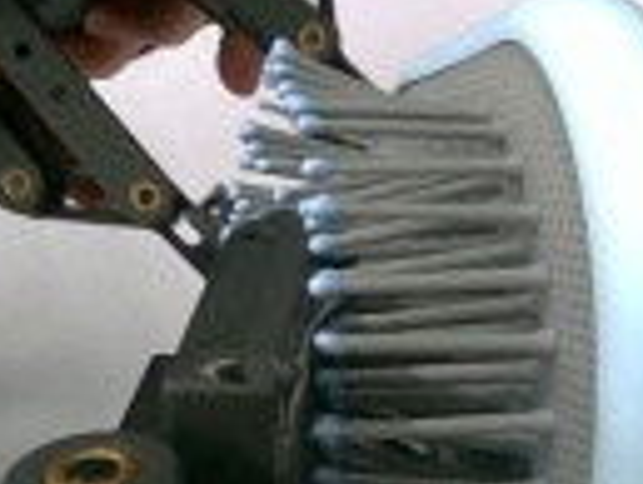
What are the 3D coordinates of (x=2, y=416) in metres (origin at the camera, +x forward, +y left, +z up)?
(0.444, 0.126, -0.069)

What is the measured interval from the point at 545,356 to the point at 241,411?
0.089ft

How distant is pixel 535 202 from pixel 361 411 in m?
0.023

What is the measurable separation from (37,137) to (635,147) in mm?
146

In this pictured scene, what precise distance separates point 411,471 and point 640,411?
0.071 feet

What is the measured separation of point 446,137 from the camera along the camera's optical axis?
0.102 m

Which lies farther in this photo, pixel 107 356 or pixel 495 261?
pixel 107 356

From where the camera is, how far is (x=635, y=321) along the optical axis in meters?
0.078

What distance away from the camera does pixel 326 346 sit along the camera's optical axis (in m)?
0.088

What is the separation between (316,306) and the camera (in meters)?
0.090

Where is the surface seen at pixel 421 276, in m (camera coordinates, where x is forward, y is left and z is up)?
(0.091, -0.009, -0.003)

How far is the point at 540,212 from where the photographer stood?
0.300 feet

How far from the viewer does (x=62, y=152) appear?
0.205 meters

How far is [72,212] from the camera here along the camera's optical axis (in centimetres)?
20.8

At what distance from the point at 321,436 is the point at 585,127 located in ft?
0.108

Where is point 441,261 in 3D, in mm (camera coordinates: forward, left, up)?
(92, -10, -2)

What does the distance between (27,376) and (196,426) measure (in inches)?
15.62

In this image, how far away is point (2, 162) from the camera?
199mm

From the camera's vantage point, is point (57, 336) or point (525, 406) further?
point (57, 336)

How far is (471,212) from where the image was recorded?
0.304 ft
